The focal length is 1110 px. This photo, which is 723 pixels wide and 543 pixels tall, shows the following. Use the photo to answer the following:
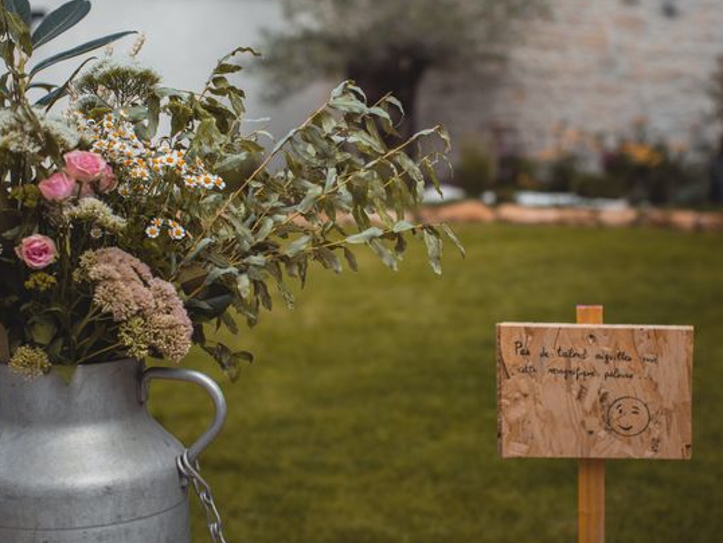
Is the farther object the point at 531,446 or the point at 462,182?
the point at 462,182

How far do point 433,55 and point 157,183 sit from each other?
31.1 ft

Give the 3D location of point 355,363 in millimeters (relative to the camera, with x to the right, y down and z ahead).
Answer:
(-29, 447, 5384)

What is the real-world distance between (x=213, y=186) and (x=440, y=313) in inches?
177

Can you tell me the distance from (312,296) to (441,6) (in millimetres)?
4884

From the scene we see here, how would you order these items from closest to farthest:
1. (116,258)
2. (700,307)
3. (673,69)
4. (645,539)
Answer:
(116,258) → (645,539) → (700,307) → (673,69)

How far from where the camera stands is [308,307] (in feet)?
21.8

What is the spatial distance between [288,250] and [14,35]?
0.59 m

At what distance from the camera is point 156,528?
74.3 inches

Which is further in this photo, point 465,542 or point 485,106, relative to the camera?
point 485,106

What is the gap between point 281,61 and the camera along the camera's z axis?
36.1 ft

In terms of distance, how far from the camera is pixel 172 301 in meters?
1.81

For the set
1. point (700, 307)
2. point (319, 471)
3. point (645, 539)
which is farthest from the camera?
point (700, 307)

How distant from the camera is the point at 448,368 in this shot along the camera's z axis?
17.2ft

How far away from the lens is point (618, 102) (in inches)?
465

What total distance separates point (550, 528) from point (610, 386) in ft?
4.76

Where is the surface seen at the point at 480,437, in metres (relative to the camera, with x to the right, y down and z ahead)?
(0.46, 0.64, 4.30)

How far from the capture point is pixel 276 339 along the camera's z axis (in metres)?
5.94

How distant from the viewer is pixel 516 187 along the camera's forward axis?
1113 cm

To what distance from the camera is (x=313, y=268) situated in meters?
7.62

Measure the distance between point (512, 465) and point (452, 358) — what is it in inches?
56.5

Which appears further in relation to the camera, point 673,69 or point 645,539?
point 673,69

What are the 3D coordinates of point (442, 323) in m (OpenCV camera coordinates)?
(0.45, 0.29, 6.13)
